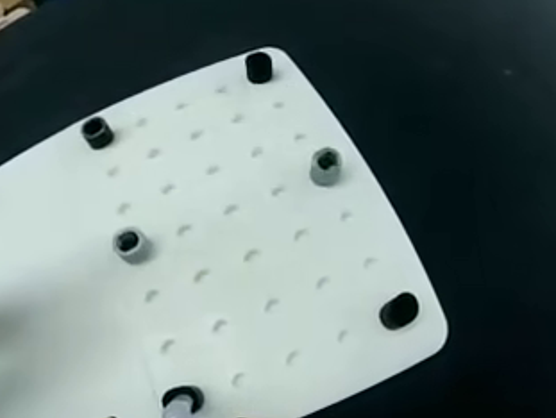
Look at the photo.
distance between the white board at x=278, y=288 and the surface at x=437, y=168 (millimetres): 95
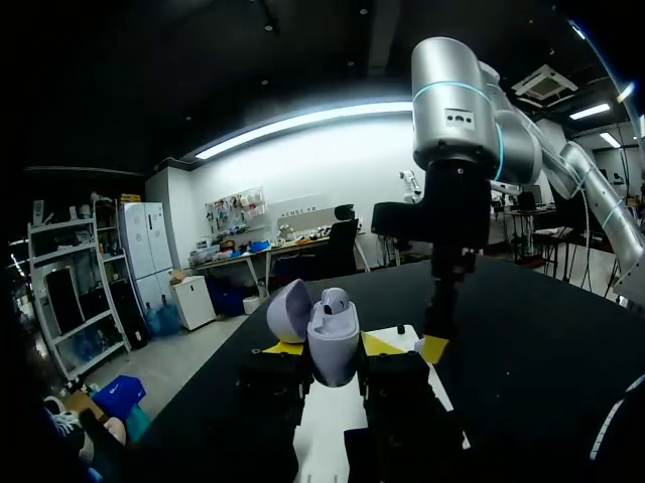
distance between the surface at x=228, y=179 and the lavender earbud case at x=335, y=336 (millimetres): 3759
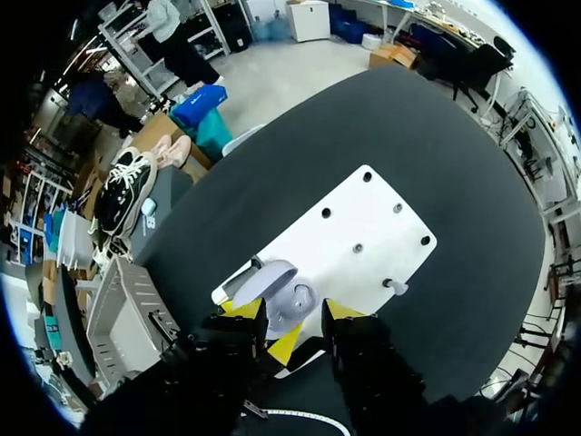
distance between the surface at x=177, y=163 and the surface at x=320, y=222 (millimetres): 649
